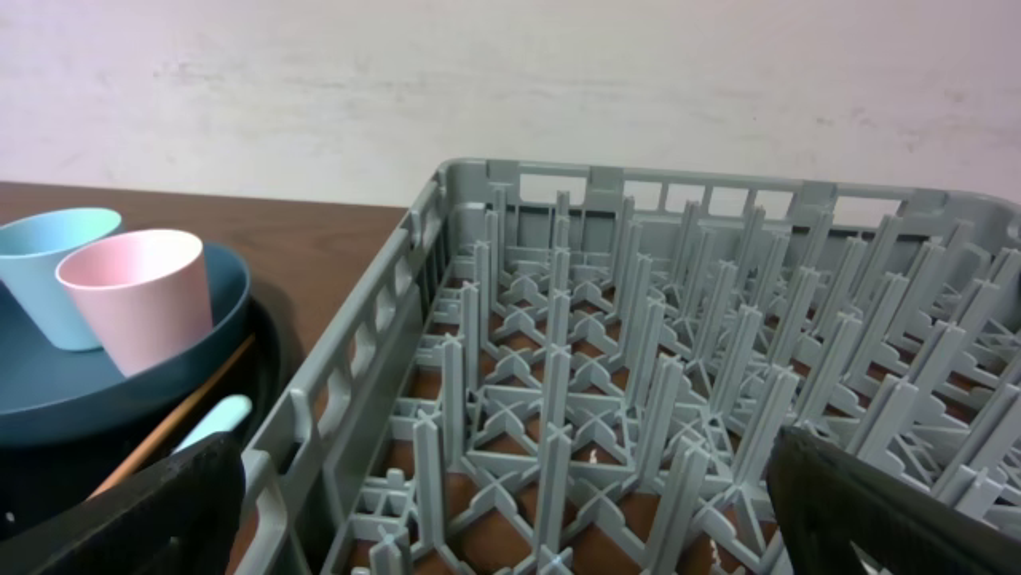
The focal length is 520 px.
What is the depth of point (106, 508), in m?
0.066
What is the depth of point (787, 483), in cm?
8.7
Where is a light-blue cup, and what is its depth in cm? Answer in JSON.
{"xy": [43, 237], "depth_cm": 35.4}
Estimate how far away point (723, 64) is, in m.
0.501
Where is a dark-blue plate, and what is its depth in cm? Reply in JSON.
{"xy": [75, 401], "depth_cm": 26.8}
